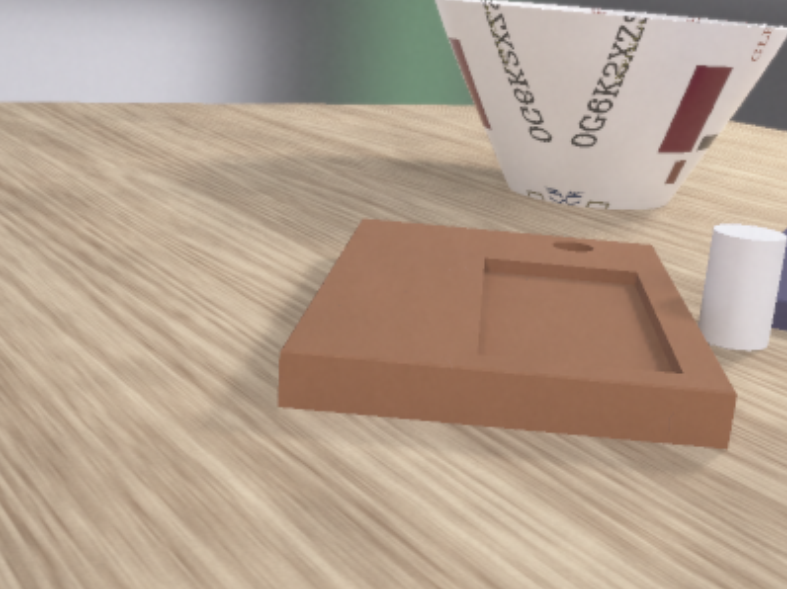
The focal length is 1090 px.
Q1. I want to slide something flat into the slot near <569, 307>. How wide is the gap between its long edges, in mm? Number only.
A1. 42

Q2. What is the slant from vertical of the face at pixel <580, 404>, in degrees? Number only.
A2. 0

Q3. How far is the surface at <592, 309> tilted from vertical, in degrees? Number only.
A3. 90

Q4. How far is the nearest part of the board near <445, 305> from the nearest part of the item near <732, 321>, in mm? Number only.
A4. 7

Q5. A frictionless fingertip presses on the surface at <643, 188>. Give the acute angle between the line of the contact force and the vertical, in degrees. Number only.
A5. 61

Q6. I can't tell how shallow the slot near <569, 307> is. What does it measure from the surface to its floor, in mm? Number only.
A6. 4

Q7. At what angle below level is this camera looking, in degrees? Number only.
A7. 16

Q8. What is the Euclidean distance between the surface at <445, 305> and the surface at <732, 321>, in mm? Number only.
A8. 78

